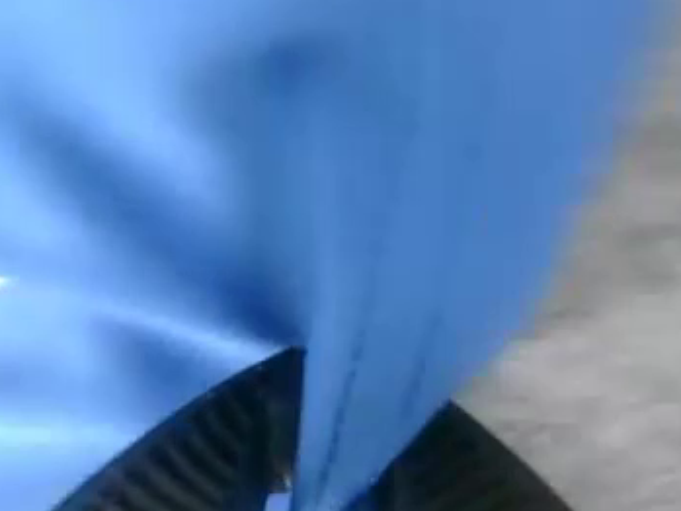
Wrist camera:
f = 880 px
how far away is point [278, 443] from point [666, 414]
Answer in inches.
approx. 2.4 inches

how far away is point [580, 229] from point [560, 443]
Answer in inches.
approx. 1.8 inches

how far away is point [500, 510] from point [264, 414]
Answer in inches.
approx. 1.3 inches

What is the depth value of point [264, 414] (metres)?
approx. 0.114 metres

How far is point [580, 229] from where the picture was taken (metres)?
approx. 0.108 metres

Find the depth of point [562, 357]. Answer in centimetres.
approx. 12.6 centimetres

